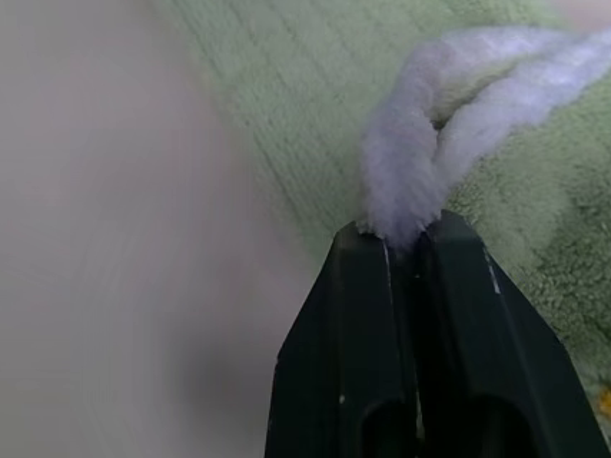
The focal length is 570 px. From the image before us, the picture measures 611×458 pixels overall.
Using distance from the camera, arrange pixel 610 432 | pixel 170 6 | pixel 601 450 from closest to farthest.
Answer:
1. pixel 601 450
2. pixel 610 432
3. pixel 170 6

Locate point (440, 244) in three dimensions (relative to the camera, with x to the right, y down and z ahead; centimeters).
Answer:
(1.8, 0.2, 7.3)

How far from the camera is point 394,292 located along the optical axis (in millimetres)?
70

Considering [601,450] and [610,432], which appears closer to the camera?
[601,450]

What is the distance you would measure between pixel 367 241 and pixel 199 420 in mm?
56

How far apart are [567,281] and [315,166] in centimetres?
6.0

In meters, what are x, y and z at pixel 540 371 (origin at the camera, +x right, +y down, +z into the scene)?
(0.025, 0.015, 0.061)

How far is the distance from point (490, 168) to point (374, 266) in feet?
0.131

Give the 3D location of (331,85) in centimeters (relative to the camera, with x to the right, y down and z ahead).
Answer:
(0.7, -3.7, 14.3)

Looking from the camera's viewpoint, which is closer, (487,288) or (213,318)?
(487,288)

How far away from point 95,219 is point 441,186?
0.084 metres

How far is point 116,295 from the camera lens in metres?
0.126

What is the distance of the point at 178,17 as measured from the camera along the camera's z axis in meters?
0.166

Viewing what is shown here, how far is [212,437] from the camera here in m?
0.108

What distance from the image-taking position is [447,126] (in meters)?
0.100

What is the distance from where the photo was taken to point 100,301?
0.411ft

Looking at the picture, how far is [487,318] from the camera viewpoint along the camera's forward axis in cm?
6.3

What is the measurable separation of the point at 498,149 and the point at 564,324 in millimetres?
32

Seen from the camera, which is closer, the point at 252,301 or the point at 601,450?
the point at 601,450

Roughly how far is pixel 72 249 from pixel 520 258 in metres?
0.097

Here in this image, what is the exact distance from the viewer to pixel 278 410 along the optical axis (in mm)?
62

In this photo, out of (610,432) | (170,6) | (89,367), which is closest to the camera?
(610,432)

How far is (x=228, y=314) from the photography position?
12.1 centimetres
